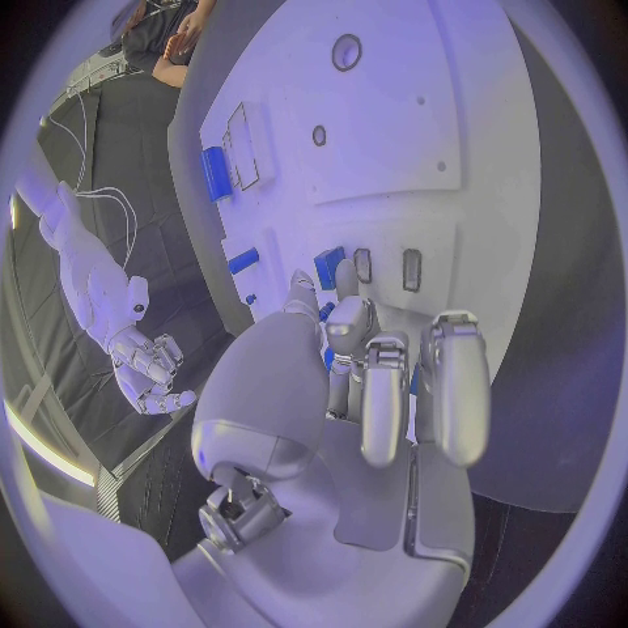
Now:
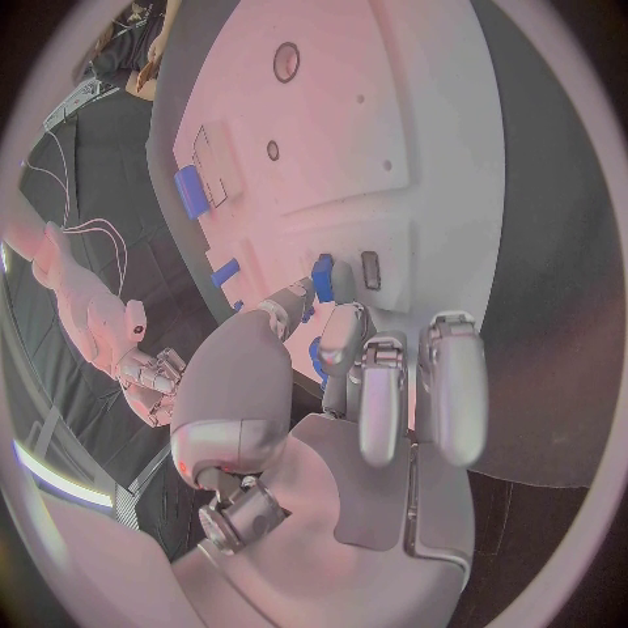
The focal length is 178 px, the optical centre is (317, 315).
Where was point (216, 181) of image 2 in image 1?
[248, 161]
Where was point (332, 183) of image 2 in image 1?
[382, 176]
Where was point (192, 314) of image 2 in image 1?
[196, 307]
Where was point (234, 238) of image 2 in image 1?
[257, 227]
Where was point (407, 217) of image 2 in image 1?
[452, 221]
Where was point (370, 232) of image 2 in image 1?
[416, 230]
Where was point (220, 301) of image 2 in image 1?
[229, 294]
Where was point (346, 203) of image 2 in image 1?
[391, 199]
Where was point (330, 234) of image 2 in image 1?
[371, 229]
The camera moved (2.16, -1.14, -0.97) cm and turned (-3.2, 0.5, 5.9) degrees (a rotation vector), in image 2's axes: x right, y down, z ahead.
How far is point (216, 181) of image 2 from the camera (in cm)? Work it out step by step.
Match in image 1: (248, 161)
Lens distortion: too large to triangulate
Depth ≈ 14.5 cm
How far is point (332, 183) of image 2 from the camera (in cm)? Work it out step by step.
Match in image 1: (382, 176)
Lens distortion: too large to triangulate
Depth ≈ 9.7 cm
